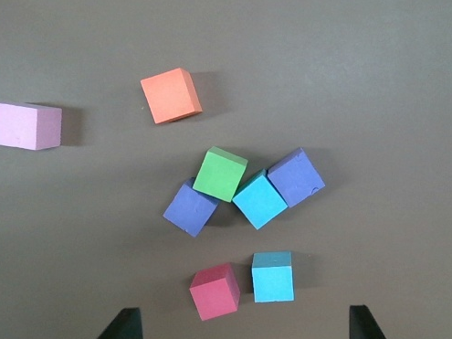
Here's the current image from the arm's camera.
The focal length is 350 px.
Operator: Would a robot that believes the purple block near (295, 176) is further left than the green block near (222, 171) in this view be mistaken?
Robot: yes
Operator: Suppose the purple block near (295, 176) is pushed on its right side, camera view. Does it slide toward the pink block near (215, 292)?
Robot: yes
